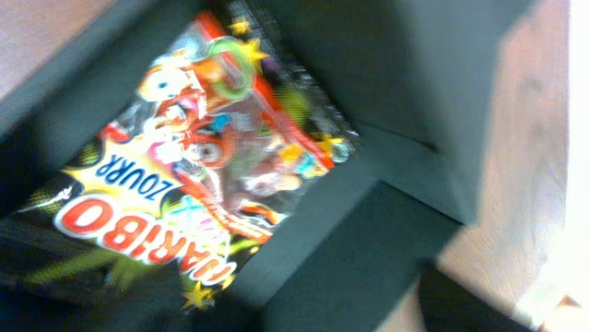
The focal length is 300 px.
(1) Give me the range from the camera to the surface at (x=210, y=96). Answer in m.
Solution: Roughly 0.14 m.
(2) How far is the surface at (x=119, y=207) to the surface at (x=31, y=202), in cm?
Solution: Approximately 3 cm.
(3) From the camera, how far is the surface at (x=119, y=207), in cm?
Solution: It's roughly 14 cm from the lens.
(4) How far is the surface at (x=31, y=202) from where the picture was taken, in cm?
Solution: 12 cm from the camera.
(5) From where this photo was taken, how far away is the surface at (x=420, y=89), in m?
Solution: Around 0.12 m.
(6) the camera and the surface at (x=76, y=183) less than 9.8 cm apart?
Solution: no
